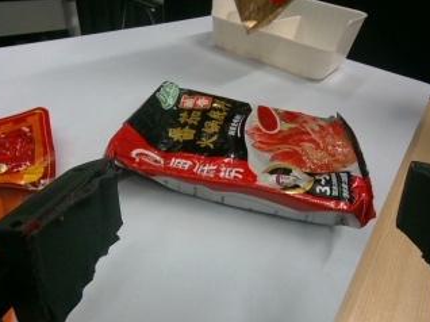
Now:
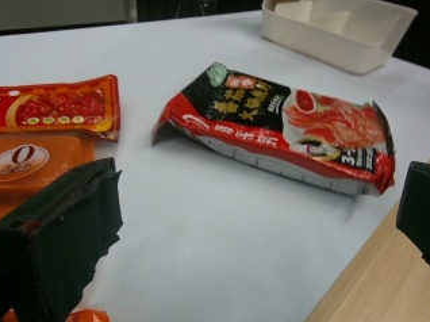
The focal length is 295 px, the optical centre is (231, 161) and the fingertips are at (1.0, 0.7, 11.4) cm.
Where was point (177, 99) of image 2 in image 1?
[123, 133]
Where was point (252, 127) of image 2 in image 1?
[213, 157]
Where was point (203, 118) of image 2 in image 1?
[156, 150]
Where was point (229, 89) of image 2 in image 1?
[183, 112]
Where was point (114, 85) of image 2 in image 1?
[44, 120]
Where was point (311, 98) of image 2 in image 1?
[274, 114]
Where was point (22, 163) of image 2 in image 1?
out of view
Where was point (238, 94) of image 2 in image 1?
[194, 116]
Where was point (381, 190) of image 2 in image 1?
[362, 221]
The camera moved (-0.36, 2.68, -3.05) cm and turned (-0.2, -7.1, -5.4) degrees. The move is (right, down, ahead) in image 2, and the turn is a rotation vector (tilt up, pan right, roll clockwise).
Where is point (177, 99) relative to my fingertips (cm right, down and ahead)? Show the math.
Same point in image 1: (123, 133)
Lens distortion: small
Corrected for the turn = (123, 133) rotated by (0.2, 7.1, 5.4) degrees = (166, 125)
Disparity in y = 125 − 99 = 26 px
Pixels from centre = 125 − 161 = -36 px
Depth = (focal length × move down − pixels from centre × move ahead) ÷ disparity = (295 × 2.68 − (-36) × (-3.05)) ÷ 26 = (790.6 − 109.8) ÷ 26 = 680.8 ÷ 26 = 26.2 cm
Right of the camera = (x − centre x) × depth ÷ focal length = (177 − 231) × 26.2 ÷ 295 = -4.8 cm
Down from the camera = (y − centre y) × depth ÷ focal length = (99 − 161) × 26.2 ÷ 295 = -5.5 cm
From the fingertips = (right, down, depth) − fingertips = (-4.8, -5.5, 26.2) − (1.0, 0.7, 11.4) = (-5.8, -6.2, 14.8) cm
Between the fingers? no
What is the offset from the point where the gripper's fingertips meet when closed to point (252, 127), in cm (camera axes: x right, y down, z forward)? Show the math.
Same point in image 1: (213, 157)
Lens distortion: small
Corrected for the turn = (213, 157) rotated by (0.2, 7.1, 5.4) degrees = (250, 156)
Disparity in y = 156 − 127 = 29 px
Pixels from centre = 156 − 161 = -5 px
Depth = (focal length × move down − pixels from centre × move ahead) ÷ disparity = (295 × 2.68 − (-5) × (-3.05)) ÷ 29 = (790.6 − 15.25) ÷ 29 = 775.35 ÷ 29 = 26.7 cm
Right of the camera = (x − centre x) × depth ÷ focal length = (252 − 231) × 26.7 ÷ 295 = 1.9 cm
Down from the camera = (y − centre y) × depth ÷ focal length = (127 − 161) × 26.7 ÷ 295 = -3.1 cm
From the fingertips = (right, down, depth) − fingertips = (1.9, -3.1, 26.7) − (1.0, 0.7, 11.4) = (0.9, -3.8, 15.3) cm
Between the fingers? no
